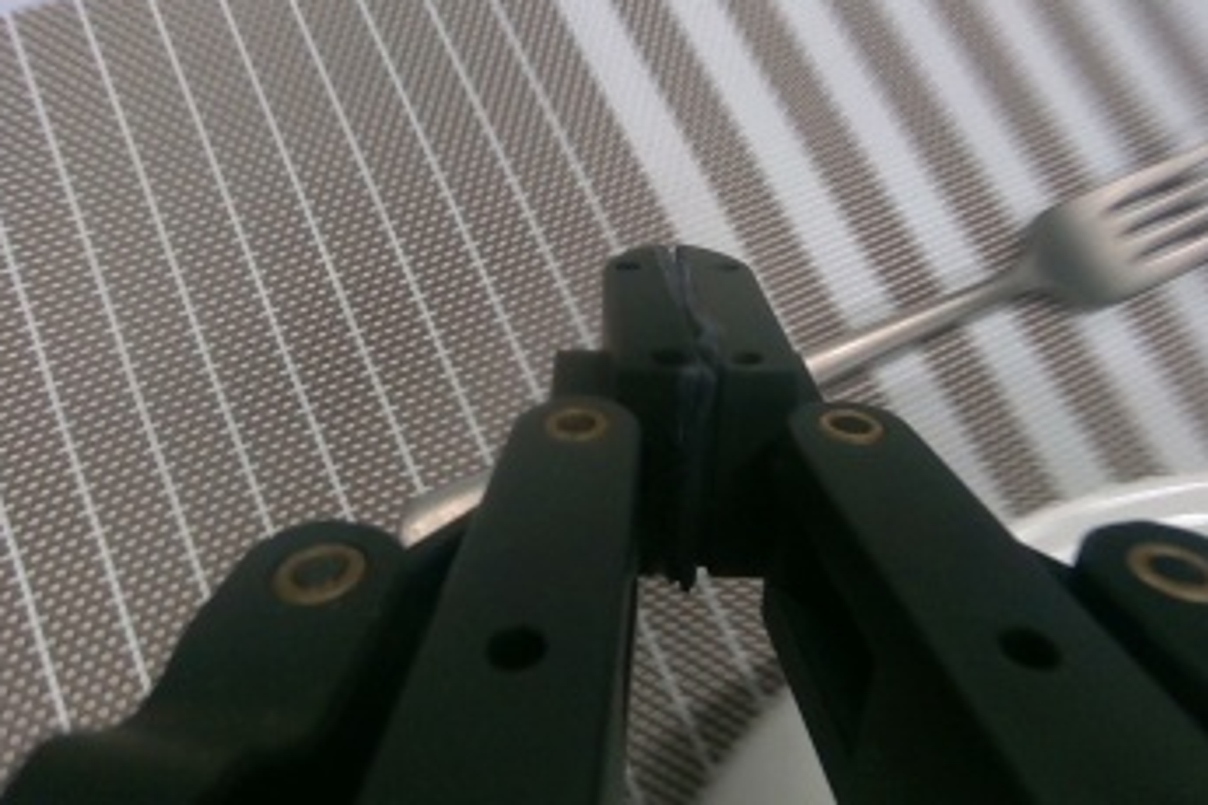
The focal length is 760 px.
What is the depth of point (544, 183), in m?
0.149
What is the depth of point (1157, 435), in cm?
14.9
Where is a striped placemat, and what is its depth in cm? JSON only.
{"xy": [267, 183], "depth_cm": 14.3}
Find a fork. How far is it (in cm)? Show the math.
Location: (1122, 236)
Endpoints: (1047, 208), (1090, 311)
Apparent span = sqrt((1090 - 1047)^2 + (311 - 208)^2) = 112 px
Actual span ≈ 2.3 cm
Depth = focal length * actual span / apparent span = 760 * 2.3 / 112 = 15.6 cm
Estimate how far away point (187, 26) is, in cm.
14.9
